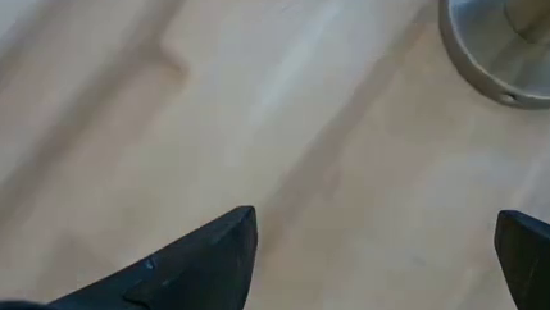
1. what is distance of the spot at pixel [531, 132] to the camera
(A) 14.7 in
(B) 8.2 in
(B) 8.2 in
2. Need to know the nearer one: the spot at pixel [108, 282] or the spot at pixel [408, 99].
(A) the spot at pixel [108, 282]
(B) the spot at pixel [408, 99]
(A) the spot at pixel [108, 282]
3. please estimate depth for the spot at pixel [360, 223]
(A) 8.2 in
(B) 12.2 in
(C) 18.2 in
(A) 8.2 in
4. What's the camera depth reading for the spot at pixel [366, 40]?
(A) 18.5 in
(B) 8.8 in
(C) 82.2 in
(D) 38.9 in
(B) 8.8 in
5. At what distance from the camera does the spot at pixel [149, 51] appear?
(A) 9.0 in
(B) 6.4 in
(A) 9.0 in
